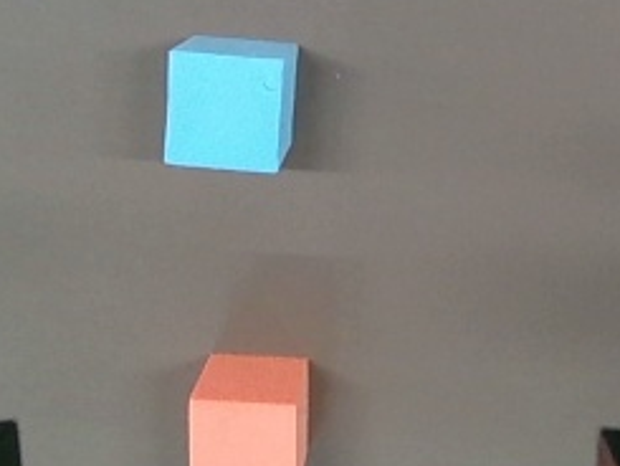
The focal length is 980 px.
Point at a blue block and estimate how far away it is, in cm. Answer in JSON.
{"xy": [234, 87], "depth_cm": 49.3}
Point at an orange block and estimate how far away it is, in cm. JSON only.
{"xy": [251, 398], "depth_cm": 54.6}
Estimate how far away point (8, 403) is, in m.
0.605
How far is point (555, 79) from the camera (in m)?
0.554
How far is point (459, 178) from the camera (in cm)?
56.8
